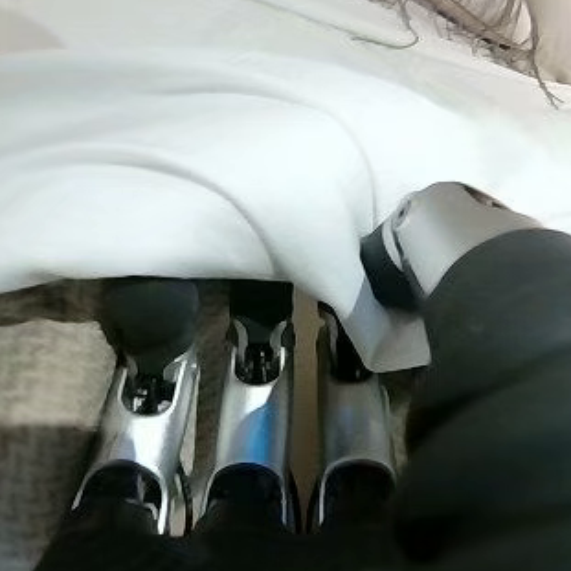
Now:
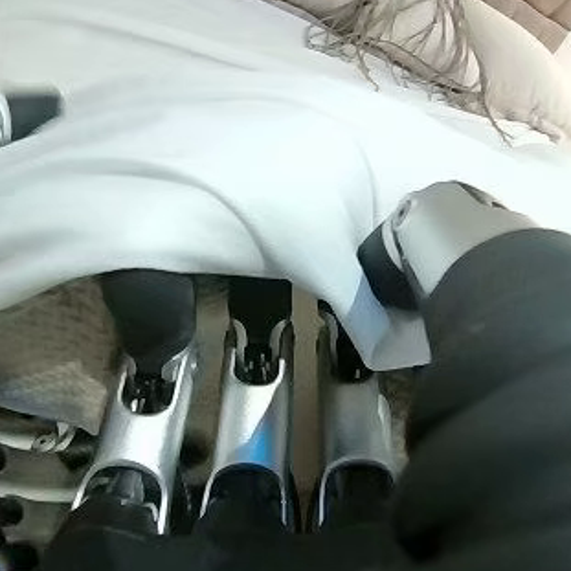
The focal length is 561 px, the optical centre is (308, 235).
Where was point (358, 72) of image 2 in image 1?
[398, 20]
